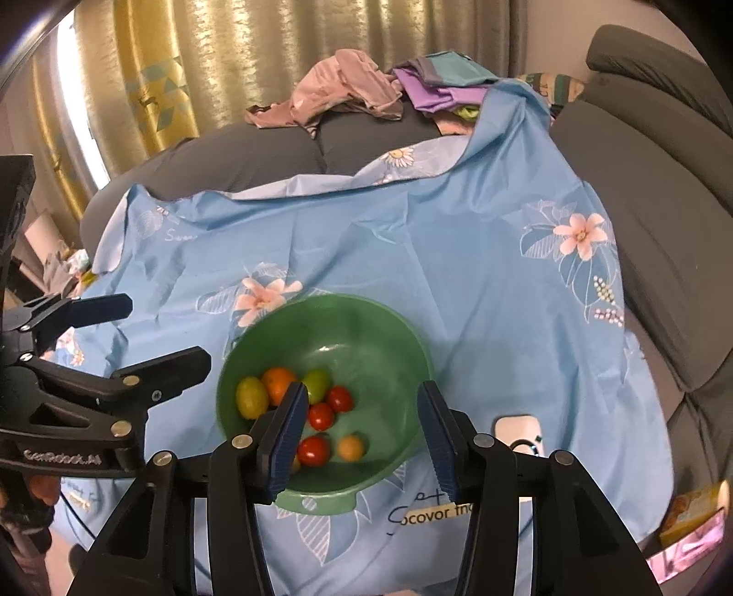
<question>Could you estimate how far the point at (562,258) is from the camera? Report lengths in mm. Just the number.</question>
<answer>406</answer>
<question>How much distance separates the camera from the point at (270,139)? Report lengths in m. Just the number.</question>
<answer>0.523</answer>
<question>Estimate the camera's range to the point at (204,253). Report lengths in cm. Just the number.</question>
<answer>50.7</answer>
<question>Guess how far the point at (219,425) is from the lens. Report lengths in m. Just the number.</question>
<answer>0.219</answer>
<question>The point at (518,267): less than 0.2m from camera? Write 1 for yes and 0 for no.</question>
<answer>0</answer>
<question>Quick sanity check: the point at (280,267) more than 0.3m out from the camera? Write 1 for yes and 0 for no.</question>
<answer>1</answer>
